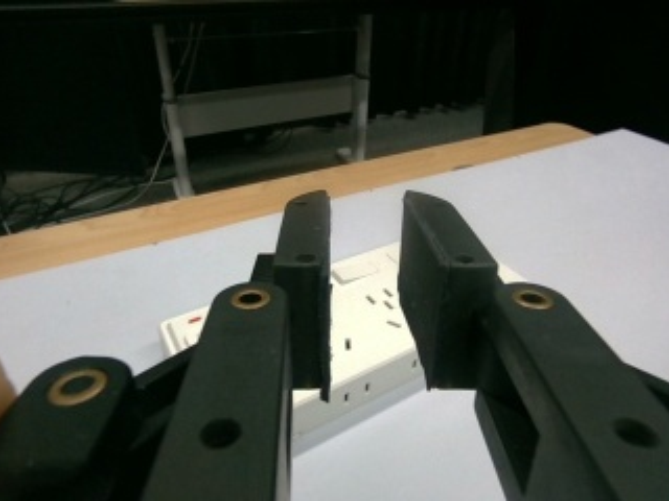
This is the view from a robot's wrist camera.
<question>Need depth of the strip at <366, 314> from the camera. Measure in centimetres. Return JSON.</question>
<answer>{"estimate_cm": 26.6}</answer>
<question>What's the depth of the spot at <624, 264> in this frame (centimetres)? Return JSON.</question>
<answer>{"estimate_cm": 35.4}</answer>
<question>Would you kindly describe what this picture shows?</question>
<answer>A black two-jawed gripper is held over a white power strip on a pale-covered table with a wooden edge, with cables and a metal frame in the dark background.</answer>
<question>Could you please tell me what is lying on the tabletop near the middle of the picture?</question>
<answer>A white power strip</answer>
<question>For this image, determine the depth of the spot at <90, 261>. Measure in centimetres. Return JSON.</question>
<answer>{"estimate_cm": 34.3}</answer>
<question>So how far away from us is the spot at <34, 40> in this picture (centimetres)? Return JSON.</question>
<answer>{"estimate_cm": 160.0}</answer>
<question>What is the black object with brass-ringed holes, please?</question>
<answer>A gripper</answer>
